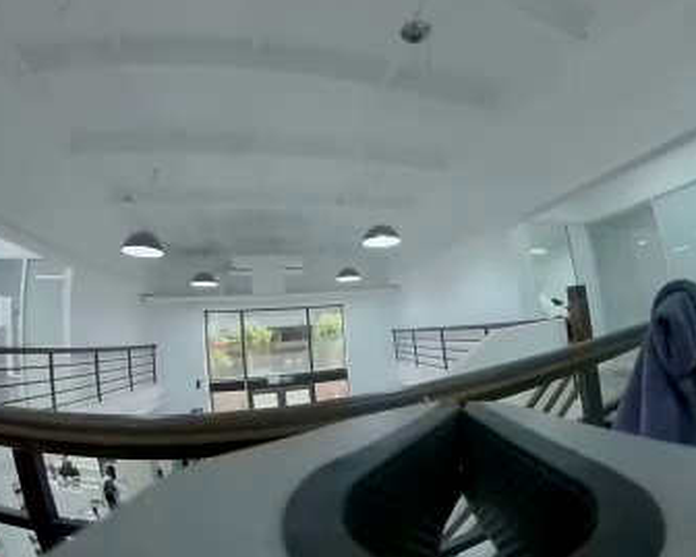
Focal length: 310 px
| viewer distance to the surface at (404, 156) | 4386 mm |
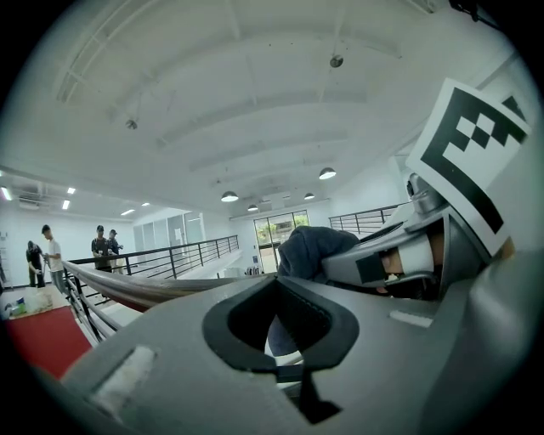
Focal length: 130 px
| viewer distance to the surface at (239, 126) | 2831 mm |
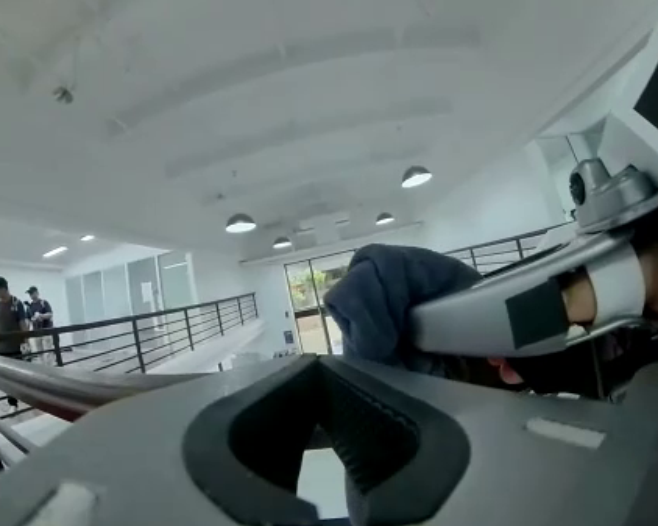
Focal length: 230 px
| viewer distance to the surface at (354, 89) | 2994 mm |
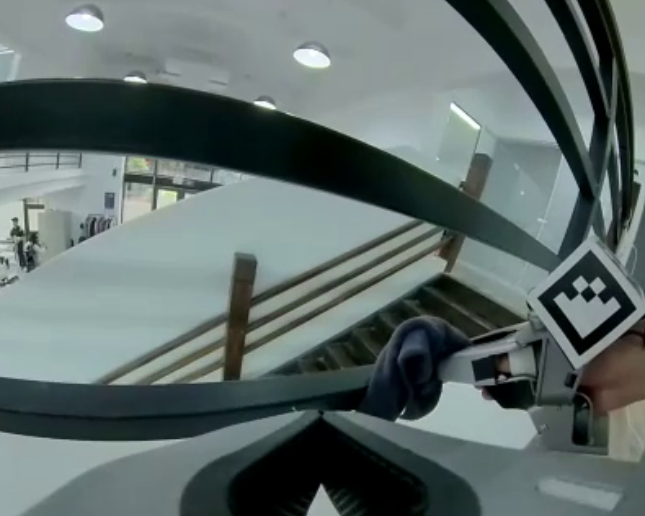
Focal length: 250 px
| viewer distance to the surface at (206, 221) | 1449 mm |
